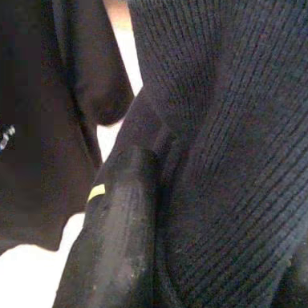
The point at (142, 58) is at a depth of 3 in.
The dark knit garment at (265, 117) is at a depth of 2 in.
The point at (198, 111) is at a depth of 3 in.
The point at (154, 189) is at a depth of 3 in.
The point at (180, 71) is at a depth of 3 in.
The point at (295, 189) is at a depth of 2 in.
